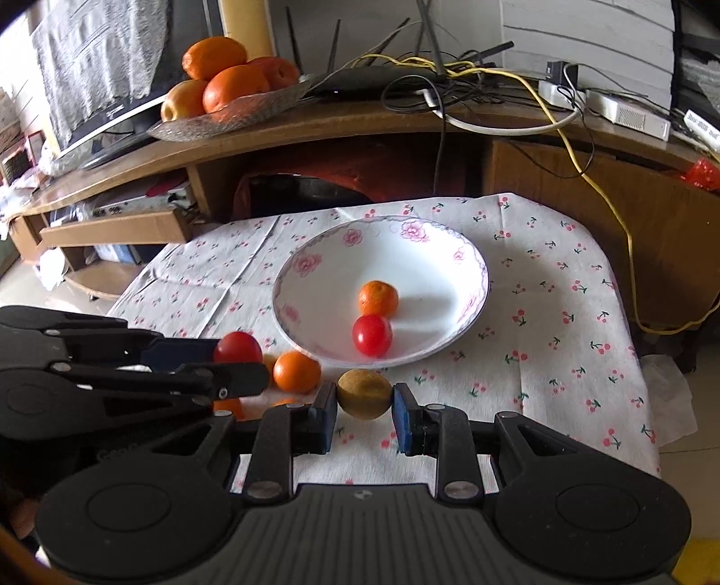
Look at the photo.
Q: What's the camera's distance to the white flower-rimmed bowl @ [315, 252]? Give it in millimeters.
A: 315
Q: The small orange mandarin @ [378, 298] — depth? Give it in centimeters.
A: 25.4
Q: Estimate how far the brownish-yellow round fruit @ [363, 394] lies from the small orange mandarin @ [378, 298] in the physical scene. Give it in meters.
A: 0.131
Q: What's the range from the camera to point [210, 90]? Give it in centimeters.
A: 29.9
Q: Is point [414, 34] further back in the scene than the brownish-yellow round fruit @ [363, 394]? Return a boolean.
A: true
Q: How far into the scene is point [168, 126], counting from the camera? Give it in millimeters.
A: 298
